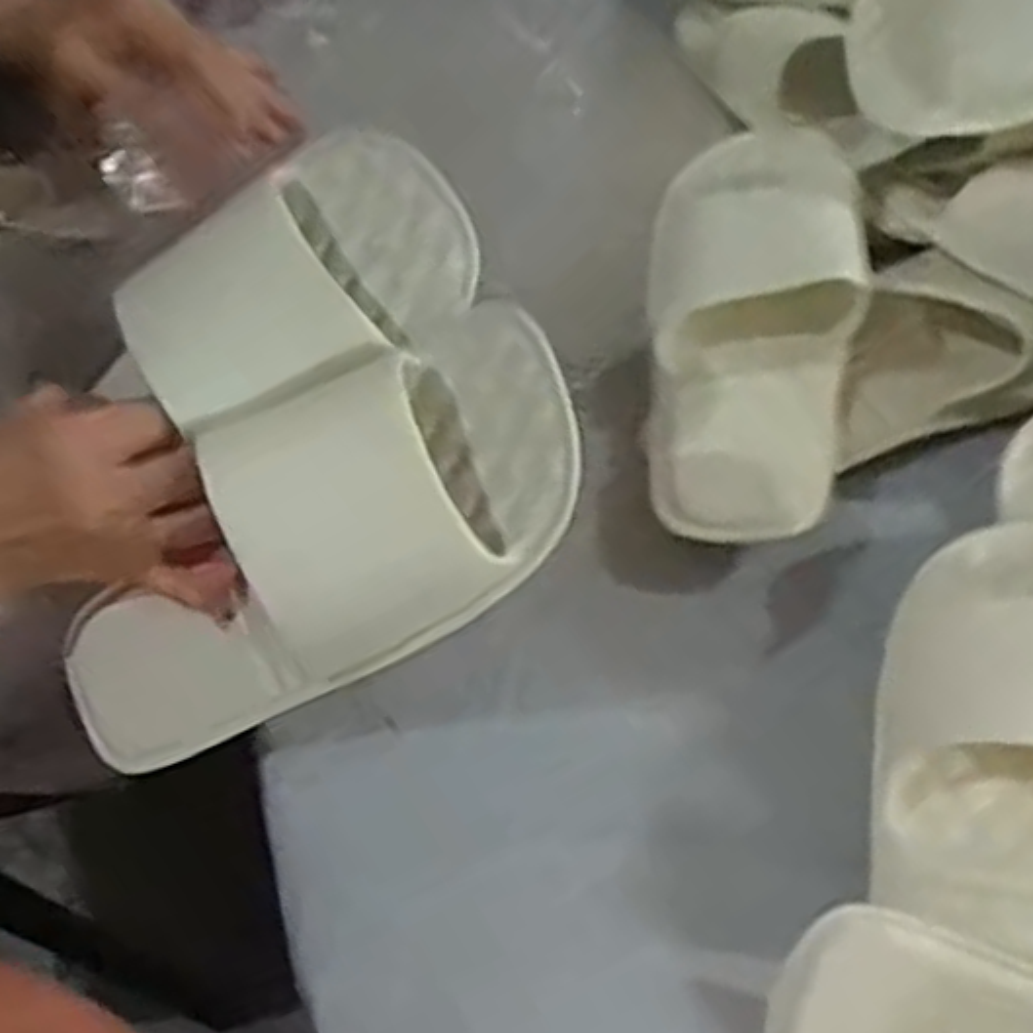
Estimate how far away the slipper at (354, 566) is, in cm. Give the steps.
Opposite edges: (64, 661), (575, 418)
Physical size across the line of sight ≈ 23.0 cm
Size in the image = √((575 - 64)² + (661 - 418)²) = 566 px
Focal length ≈ 1270 px
Distance from the camera = focal length × physical size / size in the image = 1270 × 23.0 / 566 = 51.6 cm
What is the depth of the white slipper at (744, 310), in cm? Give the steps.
Opposite edges: (757, 131), (757, 543)
Physical size across the line of sight ≈ 20.6 cm
Size in the image = 543 - 131 = 412 px
Distance from the camera = focal length × physical size / size in the image = 1270 × 20.6 / 412 = 63.5 cm
